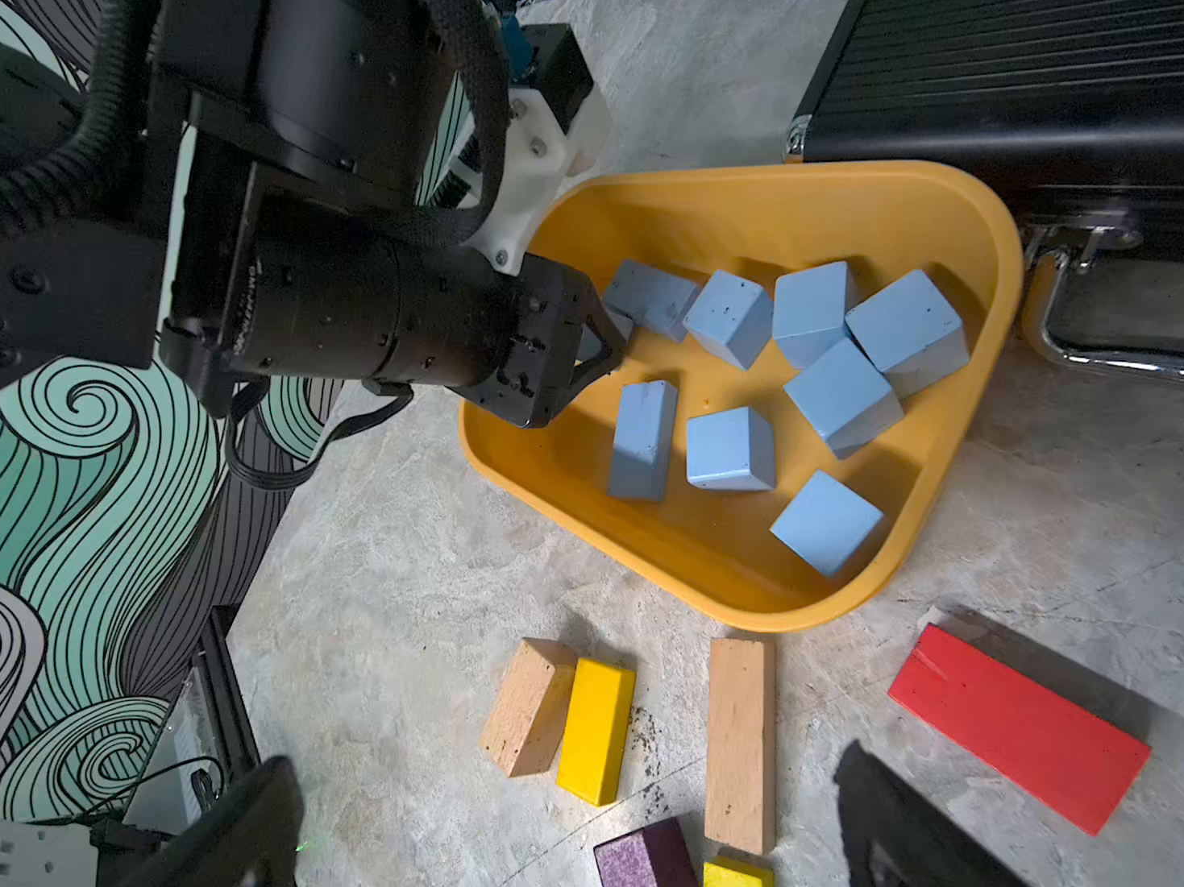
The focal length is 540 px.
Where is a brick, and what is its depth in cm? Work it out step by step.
Location: (522, 731)
Edges: (498, 696), (564, 722)
Span in pixels = sqrt((564 - 498)**2 + (722 - 696)**2) = 71 px
Actual span ~ 3.6 cm
Distance = focal length * actual span / span in pixels = 540 * 3.6 / 71 = 27.4 cm
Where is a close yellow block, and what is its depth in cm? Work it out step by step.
Location: (603, 685)
Edges: (565, 727), (625, 738)
Span in pixels = sqrt((625 - 565)**2 + (738 - 727)**2) = 61 px
Actual span ~ 3.0 cm
Distance = focal length * actual span / span in pixels = 540 * 3.0 / 61 = 26.6 cm
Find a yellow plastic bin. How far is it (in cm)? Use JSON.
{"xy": [764, 221], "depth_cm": 25.2}
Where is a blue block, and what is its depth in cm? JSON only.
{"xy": [828, 520], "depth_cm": 20.7}
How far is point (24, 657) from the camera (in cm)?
55.8
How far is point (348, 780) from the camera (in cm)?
39.3
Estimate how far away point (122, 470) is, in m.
0.549
